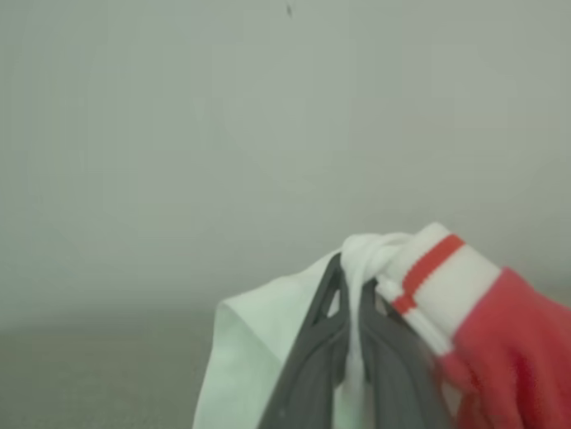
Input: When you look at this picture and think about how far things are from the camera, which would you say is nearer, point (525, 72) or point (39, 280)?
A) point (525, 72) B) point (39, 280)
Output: A
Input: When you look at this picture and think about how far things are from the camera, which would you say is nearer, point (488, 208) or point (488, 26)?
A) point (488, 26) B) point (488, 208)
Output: A
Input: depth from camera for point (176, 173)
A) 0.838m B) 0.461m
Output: B
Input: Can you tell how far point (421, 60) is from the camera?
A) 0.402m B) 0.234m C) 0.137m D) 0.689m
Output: A
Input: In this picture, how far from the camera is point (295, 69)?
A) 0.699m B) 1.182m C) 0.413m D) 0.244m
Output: C
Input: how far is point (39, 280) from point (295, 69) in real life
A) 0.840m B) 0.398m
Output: B
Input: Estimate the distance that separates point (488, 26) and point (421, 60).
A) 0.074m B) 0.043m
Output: A
